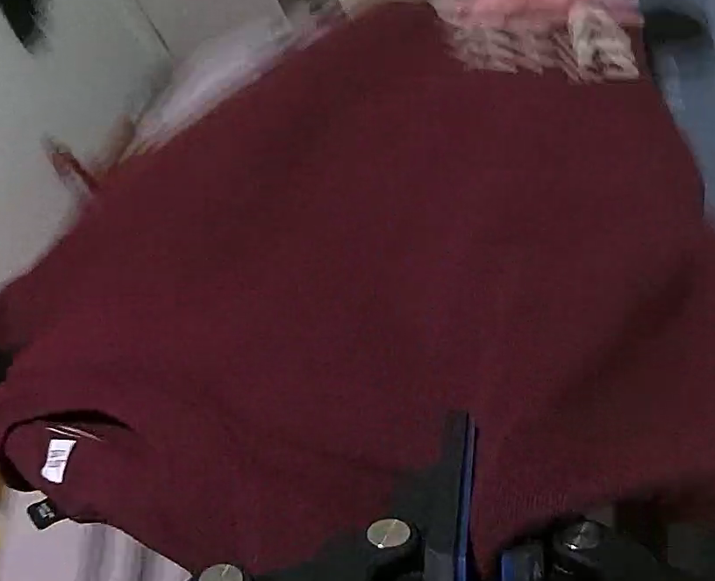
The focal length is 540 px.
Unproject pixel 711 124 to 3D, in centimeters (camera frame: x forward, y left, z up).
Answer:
(49.0, -38.8, 19.1)

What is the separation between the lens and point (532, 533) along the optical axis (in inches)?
3.22

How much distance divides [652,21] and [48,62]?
2454mm

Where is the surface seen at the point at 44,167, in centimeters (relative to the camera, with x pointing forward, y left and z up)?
(205.9, 141.5, 51.6)

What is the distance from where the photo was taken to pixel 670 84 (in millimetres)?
550

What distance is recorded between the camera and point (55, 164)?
207.1 centimetres

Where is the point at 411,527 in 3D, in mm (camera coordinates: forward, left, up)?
(83, -8, -39)

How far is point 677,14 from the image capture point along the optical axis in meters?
0.572

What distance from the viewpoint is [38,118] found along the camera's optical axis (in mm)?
2018

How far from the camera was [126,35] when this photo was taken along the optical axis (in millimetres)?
2463

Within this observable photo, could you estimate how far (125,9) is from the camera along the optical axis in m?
2.398

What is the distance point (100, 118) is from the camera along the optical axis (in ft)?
7.673

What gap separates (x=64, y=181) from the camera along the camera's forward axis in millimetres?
2095
